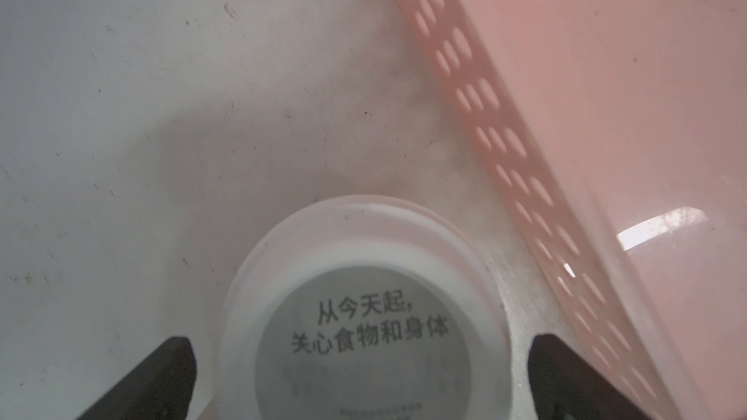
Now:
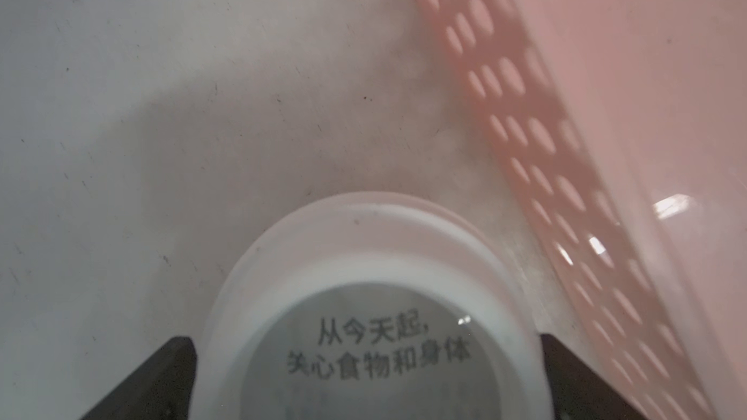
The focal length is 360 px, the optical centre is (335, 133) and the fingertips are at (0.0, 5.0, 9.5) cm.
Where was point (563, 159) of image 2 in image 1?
[533, 161]
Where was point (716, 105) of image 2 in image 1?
[679, 117]
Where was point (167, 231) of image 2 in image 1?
[187, 235]
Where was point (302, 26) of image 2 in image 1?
[309, 50]
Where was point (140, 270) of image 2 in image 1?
[161, 271]
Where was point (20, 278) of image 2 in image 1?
[51, 281]
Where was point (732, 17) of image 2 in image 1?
[689, 40]
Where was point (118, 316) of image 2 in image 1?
[139, 314]
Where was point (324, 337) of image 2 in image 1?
[323, 317]
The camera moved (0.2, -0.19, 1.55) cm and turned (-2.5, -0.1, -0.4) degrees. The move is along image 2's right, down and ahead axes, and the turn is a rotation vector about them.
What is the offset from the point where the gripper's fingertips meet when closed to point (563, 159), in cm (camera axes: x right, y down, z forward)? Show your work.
In image 1: (533, 161)
Lens distortion: small
With the camera's turn undone = (533, 161) rotated by (2.5, 0.1, 0.4) degrees = (533, 147)
Disparity in x = 533 - 563 = -30 px
Pixels from centre = 533 - 335 = 198 px
Depth = (focal length * move right - pixels from centre * move ahead) / disparity = (360 * 0.2 - 198 * 1.55) / (-30) = (72 - 306.9) / (-30) = -234.9 / (-30) = 7.8 cm
Right of the camera = (x - centre x) * depth / focal length = (563 - 335) * 7.8 / 360 = 4.9 cm
Down from the camera = (y - centre y) * depth / focal length = (159 - 133) * 7.8 / 360 = 0.6 cm
From the fingertips = (right, down, depth) - fingertips = (4.9, 0.6, 7.8) - (0.0, 5.0, 9.5) = (4.9, -4.4, -1.7) cm
Between the fingers? no
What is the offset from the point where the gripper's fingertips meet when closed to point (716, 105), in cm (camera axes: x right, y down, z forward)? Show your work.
In image 1: (679, 117)
Lens distortion: small
With the camera's turn undone = (679, 117) rotated by (2.5, 0.1, 0.4) degrees = (681, 104)
Disparity in x = 681 - 716 = -35 px
Pixels from centre = 681 - 335 = 346 px
Depth = (focal length * move right - pixels from centre * move ahead) / disparity = (360 * 0.2 - 346 * 1.55) / (-35) = (72 - 536.3) / (-35) = -464.3 / (-35) = 13.3 cm
Right of the camera = (x - centre x) * depth / focal length = (716 - 335) * 13.3 / 360 = 14.1 cm
Down from the camera = (y - centre y) * depth / focal length = (105 - 133) * 13.3 / 360 = -1.0 cm
From the fingertips = (right, down, depth) - fingertips = (14.1, -1.0, 13.3) - (0.0, 5.0, 9.5) = (14.1, -6.0, 3.8) cm
Between the fingers? no
